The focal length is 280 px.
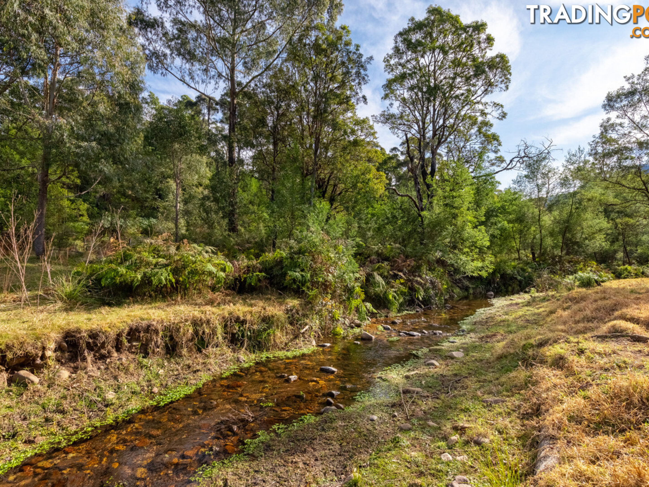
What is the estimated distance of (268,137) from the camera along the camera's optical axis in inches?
734

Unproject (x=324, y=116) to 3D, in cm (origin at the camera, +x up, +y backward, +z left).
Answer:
(679, -1514, -3)

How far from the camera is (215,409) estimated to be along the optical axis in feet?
14.3

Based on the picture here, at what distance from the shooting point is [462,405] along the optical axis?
12.8ft

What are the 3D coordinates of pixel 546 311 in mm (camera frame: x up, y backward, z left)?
(-2150, -8780, -7099)

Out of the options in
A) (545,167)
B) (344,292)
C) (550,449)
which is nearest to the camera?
(550,449)

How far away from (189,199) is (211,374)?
14475 mm

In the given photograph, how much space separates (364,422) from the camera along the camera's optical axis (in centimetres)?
383

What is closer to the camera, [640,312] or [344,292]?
[640,312]

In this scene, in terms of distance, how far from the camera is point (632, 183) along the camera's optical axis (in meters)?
11.9

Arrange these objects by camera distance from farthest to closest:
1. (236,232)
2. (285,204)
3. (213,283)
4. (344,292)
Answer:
(236,232)
(285,204)
(344,292)
(213,283)

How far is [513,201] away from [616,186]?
1126 centimetres

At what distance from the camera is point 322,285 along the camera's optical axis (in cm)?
854

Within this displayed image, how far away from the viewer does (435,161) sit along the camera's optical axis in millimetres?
17074

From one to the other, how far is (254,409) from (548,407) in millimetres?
3830

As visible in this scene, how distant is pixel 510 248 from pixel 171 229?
25487 millimetres

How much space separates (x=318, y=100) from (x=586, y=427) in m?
15.8

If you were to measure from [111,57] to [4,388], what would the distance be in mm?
13612

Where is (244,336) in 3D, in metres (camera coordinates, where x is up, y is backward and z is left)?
(-2.12, -6.58, 1.83)

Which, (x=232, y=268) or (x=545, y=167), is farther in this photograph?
(x=545, y=167)

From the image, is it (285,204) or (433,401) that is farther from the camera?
(285,204)

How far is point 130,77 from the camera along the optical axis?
43.7 ft

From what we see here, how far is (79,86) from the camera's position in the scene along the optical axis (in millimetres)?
12817
